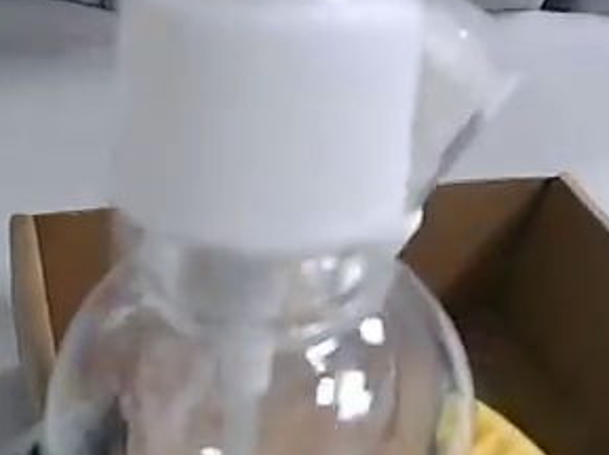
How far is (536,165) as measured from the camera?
38.5cm

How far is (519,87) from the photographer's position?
43.9 cm

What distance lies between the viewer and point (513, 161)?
1.262 ft

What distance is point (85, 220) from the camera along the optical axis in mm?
252

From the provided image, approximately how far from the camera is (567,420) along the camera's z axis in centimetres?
27.9

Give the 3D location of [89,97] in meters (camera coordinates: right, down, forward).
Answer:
(-0.089, -0.054, 0.393)

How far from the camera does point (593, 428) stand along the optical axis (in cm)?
27.3

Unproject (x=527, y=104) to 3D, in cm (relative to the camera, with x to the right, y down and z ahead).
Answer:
(9.6, -5.3, 42.5)

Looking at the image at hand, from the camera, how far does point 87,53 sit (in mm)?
422

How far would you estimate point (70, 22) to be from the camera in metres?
0.443

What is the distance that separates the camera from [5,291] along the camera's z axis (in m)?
0.294
